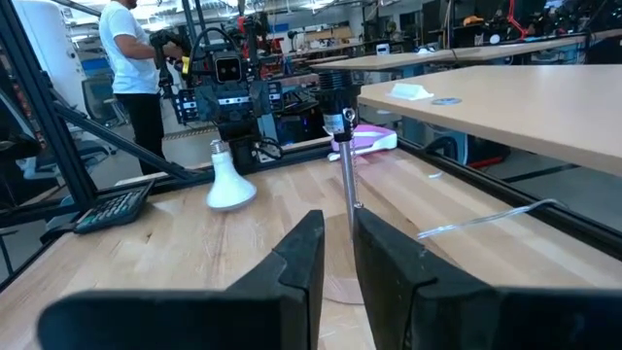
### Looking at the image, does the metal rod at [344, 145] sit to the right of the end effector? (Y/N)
Y

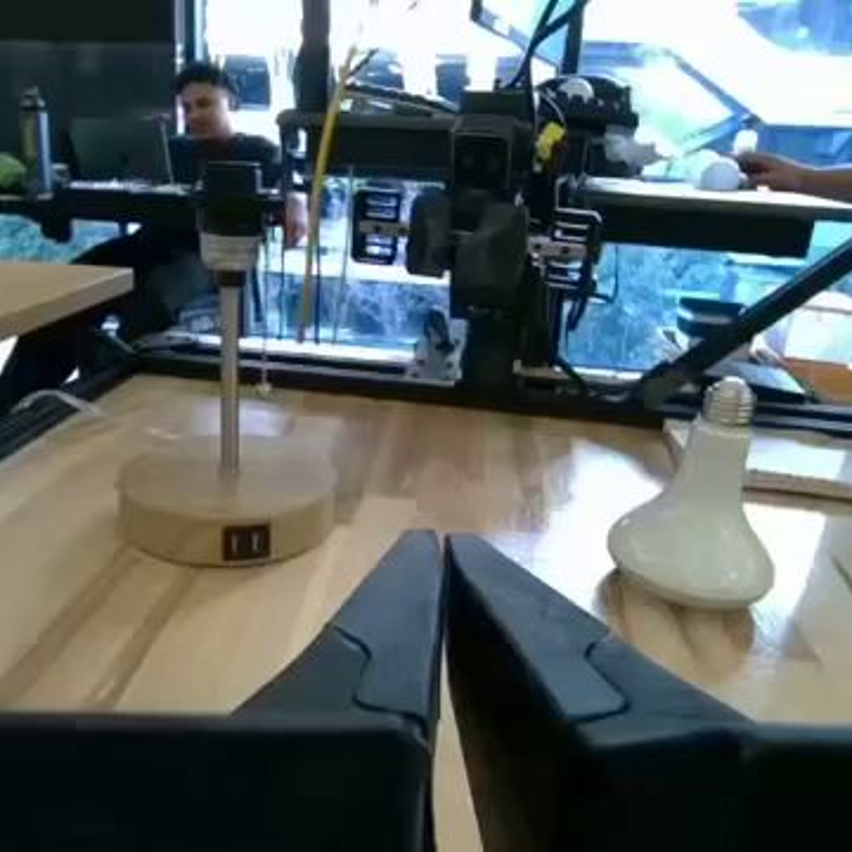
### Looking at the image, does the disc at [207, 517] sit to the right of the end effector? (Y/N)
N

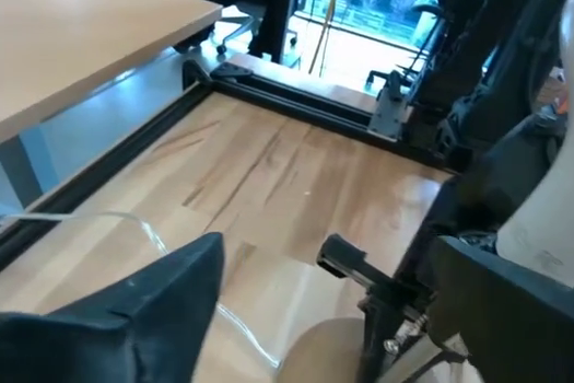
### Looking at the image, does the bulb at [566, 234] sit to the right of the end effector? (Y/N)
Y

